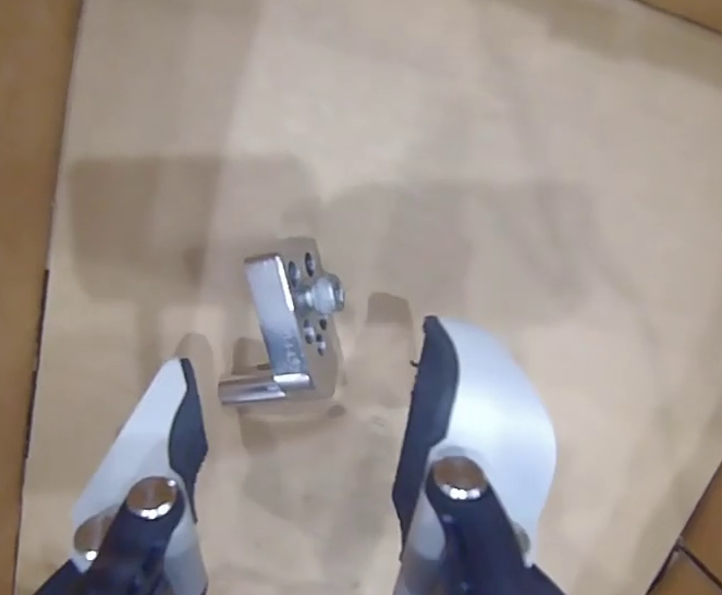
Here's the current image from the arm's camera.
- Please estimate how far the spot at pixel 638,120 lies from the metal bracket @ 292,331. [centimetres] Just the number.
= 10.7
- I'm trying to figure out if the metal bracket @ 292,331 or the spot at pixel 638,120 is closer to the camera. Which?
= metal bracket @ 292,331
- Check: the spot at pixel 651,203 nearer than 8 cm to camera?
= no
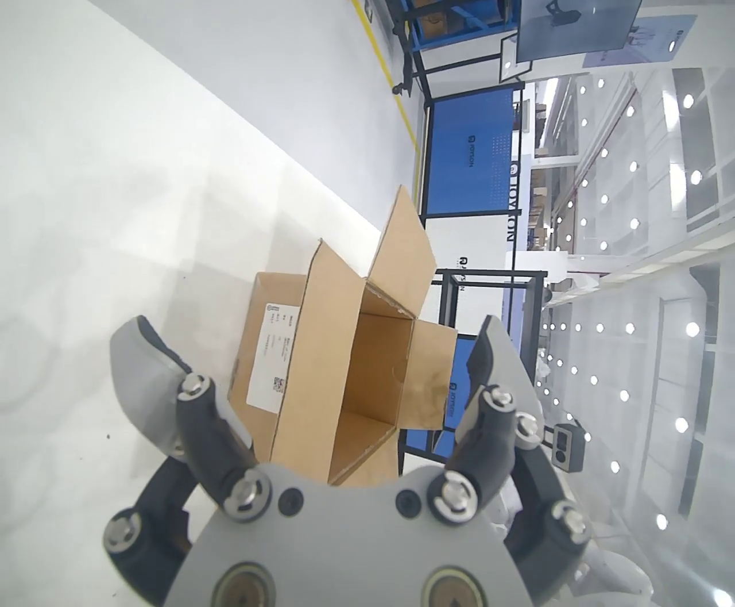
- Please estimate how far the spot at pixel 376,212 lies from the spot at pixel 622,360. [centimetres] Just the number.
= 471.7
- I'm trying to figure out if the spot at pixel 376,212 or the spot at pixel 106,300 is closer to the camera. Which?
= spot at pixel 106,300
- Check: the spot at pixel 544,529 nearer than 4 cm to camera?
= no
